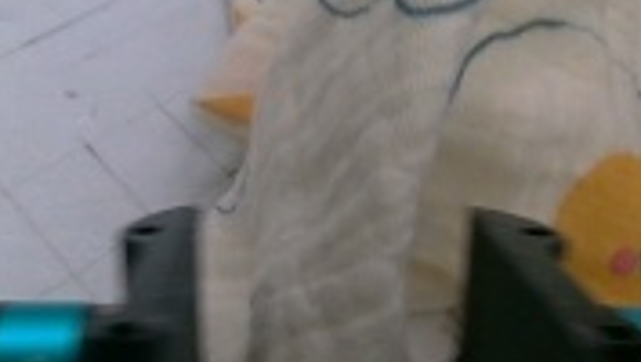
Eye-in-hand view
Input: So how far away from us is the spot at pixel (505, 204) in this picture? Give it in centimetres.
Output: 12.0 centimeters.
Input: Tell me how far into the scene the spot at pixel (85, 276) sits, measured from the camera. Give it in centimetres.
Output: 14.6 centimeters.
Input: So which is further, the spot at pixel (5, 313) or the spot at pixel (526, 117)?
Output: The spot at pixel (526, 117).
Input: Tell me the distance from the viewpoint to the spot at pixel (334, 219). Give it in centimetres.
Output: 9.3 centimeters.
